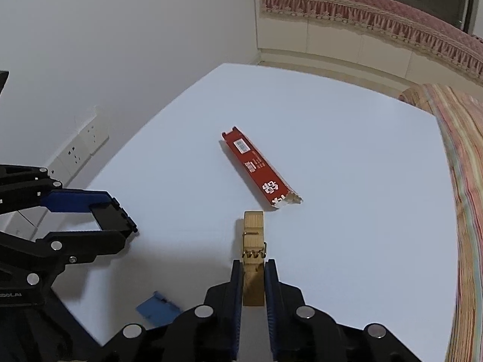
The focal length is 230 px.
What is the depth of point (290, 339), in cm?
6.9
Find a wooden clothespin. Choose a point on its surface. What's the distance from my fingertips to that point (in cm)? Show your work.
Where the fingertips would meet: pixel (252, 275), depth ≈ 12.9 cm
Wooden clothespin: pixel (253, 241), depth ≈ 13.3 cm
Ahead = object depth − fingertip depth = 13.3 − 12.9 = 0.4 cm
Right of the fingertips ≈ 0.0 cm
Down from the fingertips ≈ -1.9 cm
Straight-line distance = √(ahead² + right² + down²) = √(0.4² + 0.0² + (-1.9)²) = 1.9 cm
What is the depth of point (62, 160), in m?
0.442
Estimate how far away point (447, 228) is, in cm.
14.6
